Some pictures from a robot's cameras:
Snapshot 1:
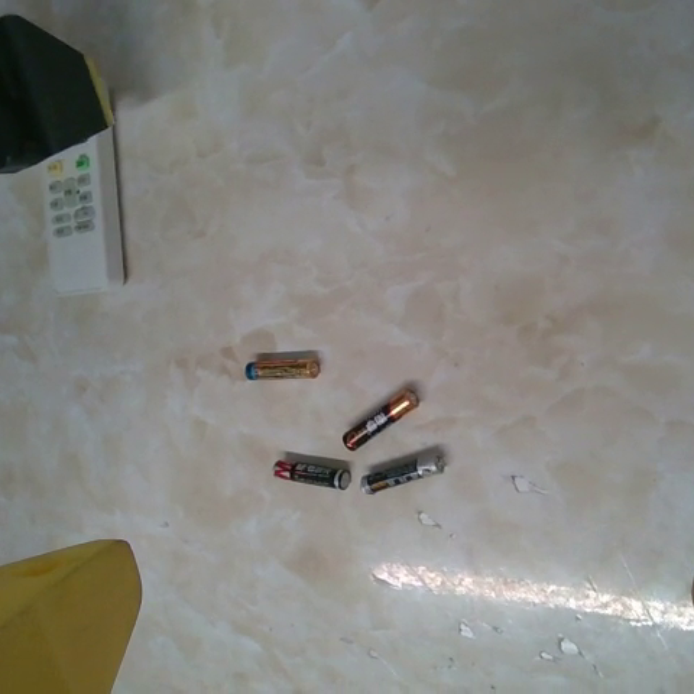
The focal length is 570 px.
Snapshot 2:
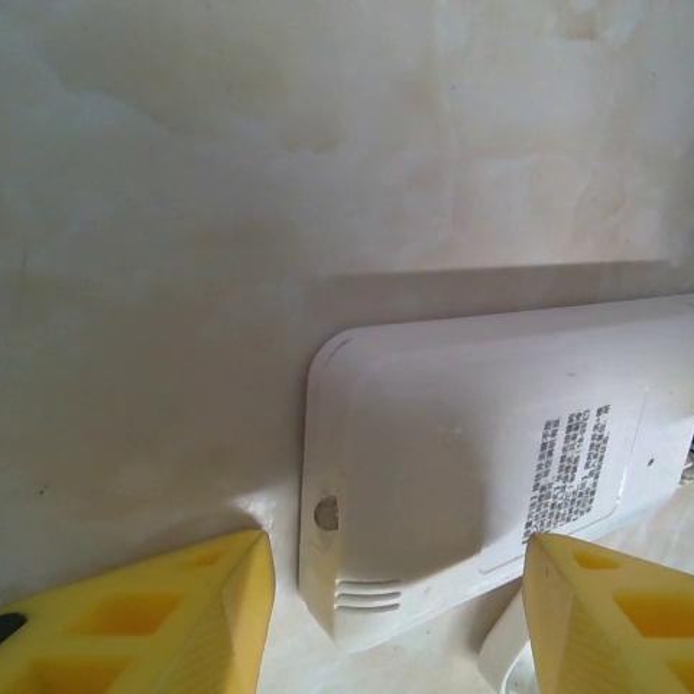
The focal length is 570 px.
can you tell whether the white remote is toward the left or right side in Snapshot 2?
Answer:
right
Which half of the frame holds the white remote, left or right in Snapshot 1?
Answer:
left
